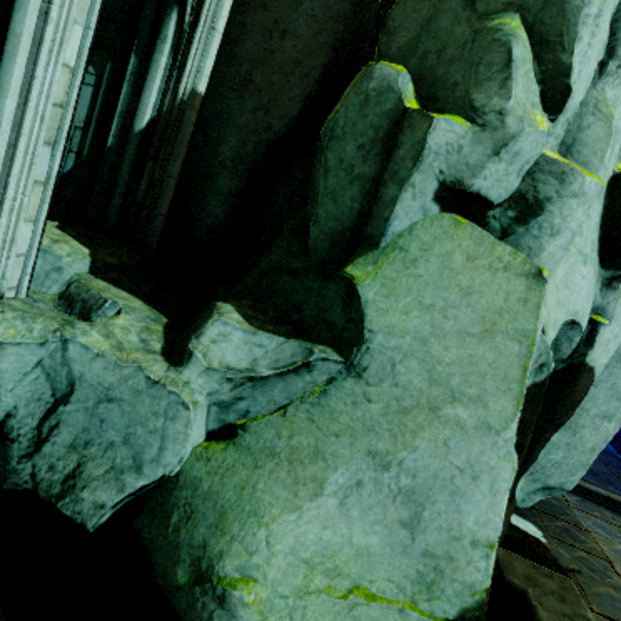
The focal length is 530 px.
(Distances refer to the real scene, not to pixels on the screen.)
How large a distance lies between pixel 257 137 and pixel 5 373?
4980 millimetres

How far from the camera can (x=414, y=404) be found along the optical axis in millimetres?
5142

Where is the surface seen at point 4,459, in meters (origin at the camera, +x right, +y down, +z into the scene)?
(-3.32, 1.62, 5.37)

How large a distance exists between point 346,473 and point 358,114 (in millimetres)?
3643

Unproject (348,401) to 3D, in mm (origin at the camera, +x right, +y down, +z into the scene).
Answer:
(315, 866, 5203)

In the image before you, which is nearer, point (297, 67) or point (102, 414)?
point (102, 414)

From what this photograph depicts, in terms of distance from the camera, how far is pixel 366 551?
5.03 meters

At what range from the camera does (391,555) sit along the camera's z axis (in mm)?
5053

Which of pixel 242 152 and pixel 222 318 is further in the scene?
pixel 242 152

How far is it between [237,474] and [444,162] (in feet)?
11.9

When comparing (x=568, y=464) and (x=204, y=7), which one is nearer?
(x=204, y=7)

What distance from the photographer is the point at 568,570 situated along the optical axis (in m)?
8.68

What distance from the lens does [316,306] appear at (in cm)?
582

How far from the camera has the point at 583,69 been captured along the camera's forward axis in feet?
19.0

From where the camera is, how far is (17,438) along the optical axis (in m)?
5.31

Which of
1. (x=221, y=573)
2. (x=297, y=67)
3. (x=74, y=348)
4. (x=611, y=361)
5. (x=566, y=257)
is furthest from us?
(x=611, y=361)

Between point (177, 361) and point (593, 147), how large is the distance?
4924 mm

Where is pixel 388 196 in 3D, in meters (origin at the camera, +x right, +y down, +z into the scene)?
(0.74, -1.15, 5.54)

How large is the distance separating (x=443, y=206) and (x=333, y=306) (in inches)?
59.1

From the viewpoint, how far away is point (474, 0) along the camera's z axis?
18.8 ft

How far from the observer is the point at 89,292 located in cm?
630

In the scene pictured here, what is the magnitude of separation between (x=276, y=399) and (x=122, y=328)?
1887mm

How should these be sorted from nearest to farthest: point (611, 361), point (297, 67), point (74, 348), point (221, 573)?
point (221, 573) < point (74, 348) < point (297, 67) < point (611, 361)
